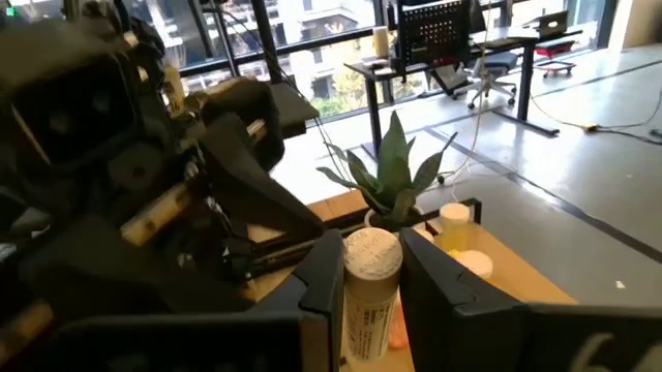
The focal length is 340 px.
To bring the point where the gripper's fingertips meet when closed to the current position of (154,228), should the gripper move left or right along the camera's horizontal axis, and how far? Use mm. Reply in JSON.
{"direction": "left", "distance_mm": 87}

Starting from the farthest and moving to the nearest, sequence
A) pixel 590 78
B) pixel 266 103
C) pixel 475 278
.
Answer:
pixel 590 78, pixel 266 103, pixel 475 278

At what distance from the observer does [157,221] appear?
0.140 meters

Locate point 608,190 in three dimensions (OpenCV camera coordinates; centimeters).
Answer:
(166.3, 2.4, 203.0)

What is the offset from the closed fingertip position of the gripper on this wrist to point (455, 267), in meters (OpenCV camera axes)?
(0.017, 0.000, -0.033)

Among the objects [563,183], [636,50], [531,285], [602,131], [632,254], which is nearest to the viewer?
[531,285]

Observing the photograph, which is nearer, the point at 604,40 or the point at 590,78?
the point at 590,78

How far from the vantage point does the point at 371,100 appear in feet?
8.673

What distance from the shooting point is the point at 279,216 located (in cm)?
15.7

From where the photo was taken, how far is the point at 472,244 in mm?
366

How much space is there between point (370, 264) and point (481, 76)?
3.965 m

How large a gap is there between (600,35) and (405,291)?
19.790ft

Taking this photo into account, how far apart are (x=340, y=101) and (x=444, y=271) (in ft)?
12.982

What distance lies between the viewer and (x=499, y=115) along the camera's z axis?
11.038ft

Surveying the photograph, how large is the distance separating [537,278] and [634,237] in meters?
1.901

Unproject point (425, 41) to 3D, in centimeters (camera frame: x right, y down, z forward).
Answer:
(57.4, -94.4, 216.8)

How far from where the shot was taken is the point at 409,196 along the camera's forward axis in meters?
0.471

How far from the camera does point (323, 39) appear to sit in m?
3.698

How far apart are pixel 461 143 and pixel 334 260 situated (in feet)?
10.162

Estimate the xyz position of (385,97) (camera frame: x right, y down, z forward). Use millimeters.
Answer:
(562, -1046, 3926)

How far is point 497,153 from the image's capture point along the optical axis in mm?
2693

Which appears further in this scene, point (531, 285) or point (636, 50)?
point (636, 50)

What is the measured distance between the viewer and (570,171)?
2.292 meters

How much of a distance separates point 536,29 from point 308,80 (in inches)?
86.64

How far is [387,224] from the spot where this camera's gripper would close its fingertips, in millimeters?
423

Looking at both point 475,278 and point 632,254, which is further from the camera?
point 632,254

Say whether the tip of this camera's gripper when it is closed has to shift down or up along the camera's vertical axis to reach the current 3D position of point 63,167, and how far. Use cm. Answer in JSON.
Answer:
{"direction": "up", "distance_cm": 2.6}
